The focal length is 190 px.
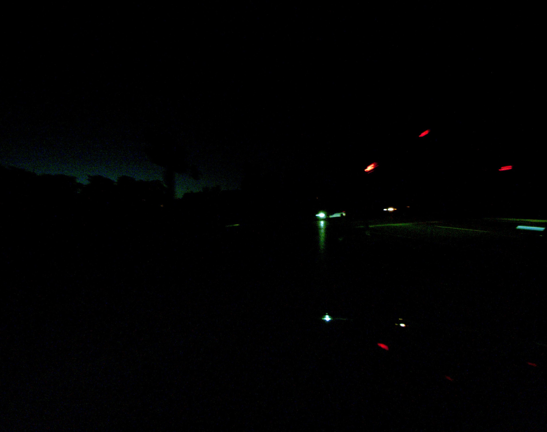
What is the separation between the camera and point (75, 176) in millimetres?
41254

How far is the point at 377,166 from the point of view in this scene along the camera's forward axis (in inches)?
1884

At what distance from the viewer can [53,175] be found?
3999cm

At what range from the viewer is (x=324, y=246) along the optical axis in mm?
8834

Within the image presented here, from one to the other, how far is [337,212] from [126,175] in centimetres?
6950

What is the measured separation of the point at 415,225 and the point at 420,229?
8.03 ft

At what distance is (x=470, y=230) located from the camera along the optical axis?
1088cm

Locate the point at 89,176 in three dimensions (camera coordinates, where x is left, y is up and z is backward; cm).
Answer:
(3623, 808, -3753)

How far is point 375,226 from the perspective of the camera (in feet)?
49.4

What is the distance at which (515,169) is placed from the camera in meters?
13.0

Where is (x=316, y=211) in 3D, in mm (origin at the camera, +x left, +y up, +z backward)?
(-8898, 1455, -40441)

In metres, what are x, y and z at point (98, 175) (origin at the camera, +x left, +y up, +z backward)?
(37.07, 9.02, -40.42)

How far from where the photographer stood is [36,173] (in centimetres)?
4062

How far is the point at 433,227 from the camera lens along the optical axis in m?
12.6
